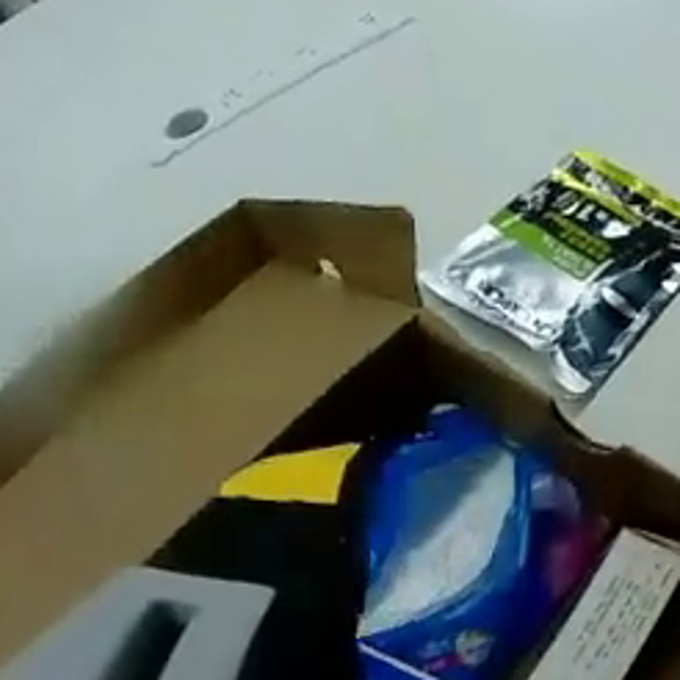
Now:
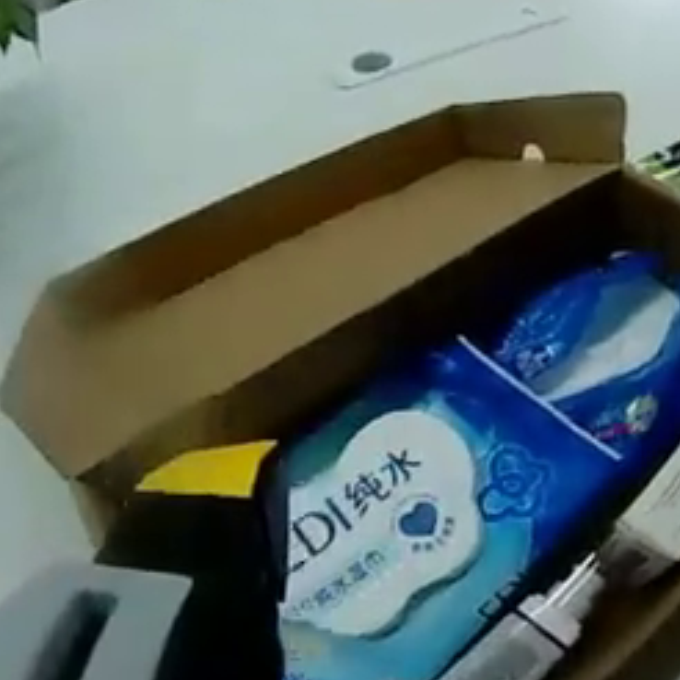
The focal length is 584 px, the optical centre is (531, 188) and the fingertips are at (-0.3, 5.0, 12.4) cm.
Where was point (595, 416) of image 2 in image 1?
[419, 647]
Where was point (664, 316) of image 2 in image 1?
[500, 502]
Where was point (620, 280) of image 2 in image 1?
[439, 459]
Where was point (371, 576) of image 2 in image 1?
out of view
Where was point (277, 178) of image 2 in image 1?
[64, 337]
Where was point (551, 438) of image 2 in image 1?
[374, 673]
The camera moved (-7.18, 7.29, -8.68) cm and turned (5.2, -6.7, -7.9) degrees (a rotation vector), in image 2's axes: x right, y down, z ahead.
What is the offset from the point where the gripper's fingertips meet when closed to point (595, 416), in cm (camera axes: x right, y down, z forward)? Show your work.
Match in image 1: (419, 647)
Lens distortion: too large to triangulate
Estimated depth ≈ 23.1 cm
Right of the camera ≈ 2.7 cm
Down from the camera ≈ 9.6 cm
From the fingertips = (right, down, depth) - fingertips = (2.7, 9.6, 23.1) - (-0.3, 5.0, 12.4) = (3.0, 4.6, 10.7) cm
Would the fingertips close on that exact spot? no
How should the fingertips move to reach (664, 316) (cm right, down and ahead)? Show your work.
Match in image 1: (500, 502)
Lens distortion: too large to triangulate
Estimated depth ≈ 26.5 cm
Right of the camera ≈ 6.3 cm
Down from the camera ≈ 6.0 cm
From the fingertips = (right, down, depth) - fingertips = (6.3, 6.0, 26.5) - (-0.3, 5.0, 12.4) = (6.6, 1.0, 14.1) cm
Would the fingertips close on that exact spot? no
